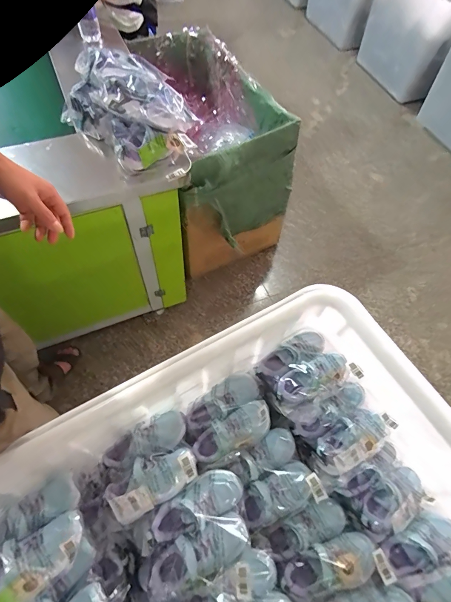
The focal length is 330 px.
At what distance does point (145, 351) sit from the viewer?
4.400 feet

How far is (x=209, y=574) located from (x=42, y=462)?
371 millimetres

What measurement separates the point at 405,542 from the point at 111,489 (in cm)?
60.0

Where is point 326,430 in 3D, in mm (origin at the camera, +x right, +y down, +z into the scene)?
(223, 286, 729)

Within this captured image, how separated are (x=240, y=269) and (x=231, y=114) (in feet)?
2.135

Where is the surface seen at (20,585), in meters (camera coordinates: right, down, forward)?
(-0.337, 0.467, 0.543)

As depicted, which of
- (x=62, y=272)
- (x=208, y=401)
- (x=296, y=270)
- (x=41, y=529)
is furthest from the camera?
(x=296, y=270)

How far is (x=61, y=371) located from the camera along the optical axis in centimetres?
121.6

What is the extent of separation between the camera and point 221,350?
695 millimetres

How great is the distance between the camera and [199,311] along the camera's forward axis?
4.735 ft

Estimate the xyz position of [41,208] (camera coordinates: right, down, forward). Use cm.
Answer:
(-28.1, -14.0, 50.3)

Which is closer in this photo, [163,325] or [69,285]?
[69,285]

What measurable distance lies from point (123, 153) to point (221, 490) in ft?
2.518

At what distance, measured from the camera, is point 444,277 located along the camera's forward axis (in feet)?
5.306

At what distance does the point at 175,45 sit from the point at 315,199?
961mm

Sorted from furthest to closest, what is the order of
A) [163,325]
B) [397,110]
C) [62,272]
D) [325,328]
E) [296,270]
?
1. [397,110]
2. [296,270]
3. [163,325]
4. [62,272]
5. [325,328]

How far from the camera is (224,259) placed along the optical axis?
1.495 m

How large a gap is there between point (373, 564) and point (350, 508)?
94mm

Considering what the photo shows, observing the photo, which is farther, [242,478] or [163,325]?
[163,325]

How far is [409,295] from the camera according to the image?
5.062 feet

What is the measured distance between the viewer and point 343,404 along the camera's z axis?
2.500 feet

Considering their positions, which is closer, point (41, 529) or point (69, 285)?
point (41, 529)

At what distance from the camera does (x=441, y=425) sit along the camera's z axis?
65.5 cm
